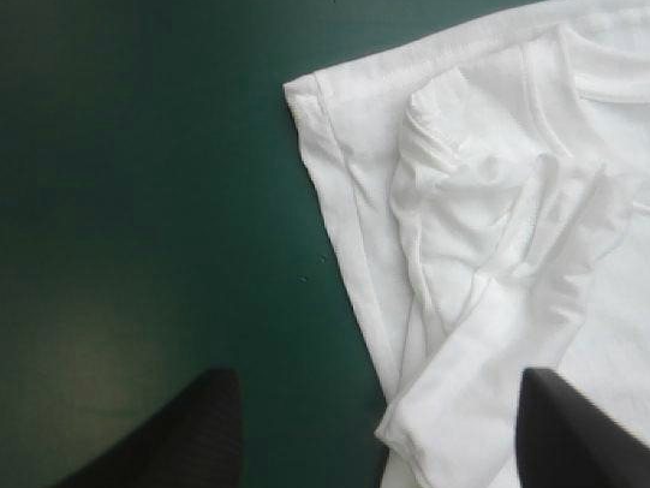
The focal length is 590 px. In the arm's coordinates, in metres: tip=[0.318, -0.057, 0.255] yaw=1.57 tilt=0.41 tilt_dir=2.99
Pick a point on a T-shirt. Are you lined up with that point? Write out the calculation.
T-shirt: at (579, 190)
Going straight down, the gripper lands at: (359, 333)
Offset right in the picture ~ 0.105 m
Offset up in the picture ~ 0.066 m
Picture right, in the arm's axes = (cos(yaw), sin(yaw)) = (cos(1.57), sin(1.57)) = (0.001, 1.000)
Picture up, in the arm's axes = (-sin(yaw), cos(yaw)) = (-1.000, 0.001)
Move = offset right * picture right + offset up * picture up = 0.105 * (0.001, 1.000) + 0.066 * (-1.000, 0.001) = (-0.066, 0.105) m
Goal = tip + move = (0.318, -0.057) + (-0.066, 0.105) = (0.252, 0.048) m
Distance to move = sqrt((-0.066)**2 + 0.105**2) = 0.124 m
Lined up (within 0.02 m)? 0.124 >= 0.02, so no
